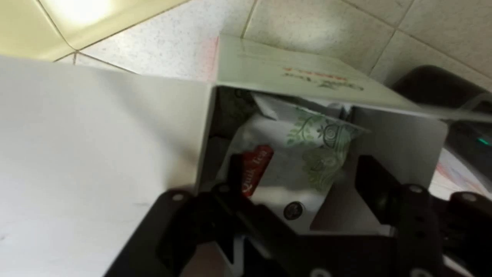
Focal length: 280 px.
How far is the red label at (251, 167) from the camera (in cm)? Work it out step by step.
Physical span: about 1.3 cm
Edges: (243, 163), (263, 173)
Span in pixels = sqrt((263 - 243)^2 + (173 - 163)^2) = 22 px
Distance = focal length * physical span / span in pixels = 280 * 1.3 / 22 = 16.5 cm
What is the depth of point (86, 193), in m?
0.119
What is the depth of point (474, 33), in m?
0.228
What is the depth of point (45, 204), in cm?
11.9
